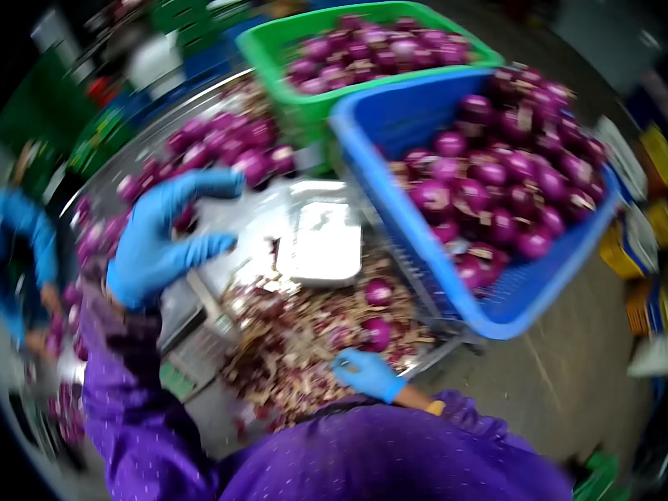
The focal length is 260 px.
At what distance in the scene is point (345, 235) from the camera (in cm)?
46.5

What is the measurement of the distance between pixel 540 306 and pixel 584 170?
0.39 metres

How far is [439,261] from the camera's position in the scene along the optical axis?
0.28 m

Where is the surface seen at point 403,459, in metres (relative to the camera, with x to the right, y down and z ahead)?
(0.067, 0.224, 0.198)

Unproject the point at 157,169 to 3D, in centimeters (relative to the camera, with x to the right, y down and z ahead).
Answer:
(-53.6, -23.7, 60.9)

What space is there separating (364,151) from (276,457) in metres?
0.41

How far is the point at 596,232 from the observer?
0.30 meters

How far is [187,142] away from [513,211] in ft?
2.96

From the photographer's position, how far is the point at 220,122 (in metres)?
0.64

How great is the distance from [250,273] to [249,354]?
7.69 inches

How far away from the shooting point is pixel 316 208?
50.4 cm

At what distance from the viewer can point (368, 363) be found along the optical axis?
0.39m

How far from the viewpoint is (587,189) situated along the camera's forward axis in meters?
0.34

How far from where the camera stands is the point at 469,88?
1.398 feet

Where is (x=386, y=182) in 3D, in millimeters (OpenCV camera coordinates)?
(67, -88, 321)

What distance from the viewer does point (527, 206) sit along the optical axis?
431 millimetres

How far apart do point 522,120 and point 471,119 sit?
0.14 metres
